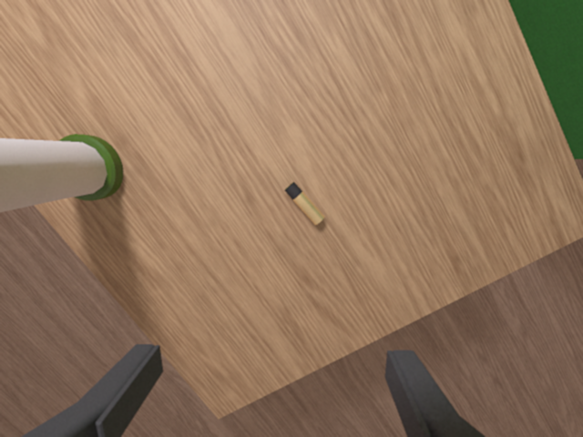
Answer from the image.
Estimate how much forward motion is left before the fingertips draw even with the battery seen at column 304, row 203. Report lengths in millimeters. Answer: 286 millimeters
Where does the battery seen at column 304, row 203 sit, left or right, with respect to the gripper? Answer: Right
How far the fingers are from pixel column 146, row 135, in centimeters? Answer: 38 centimeters
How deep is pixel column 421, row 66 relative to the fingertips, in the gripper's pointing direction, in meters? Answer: 0.30 meters
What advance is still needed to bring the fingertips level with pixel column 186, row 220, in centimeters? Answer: 30 centimeters
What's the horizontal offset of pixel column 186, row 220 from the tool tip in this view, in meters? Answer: Left 0.16 meters
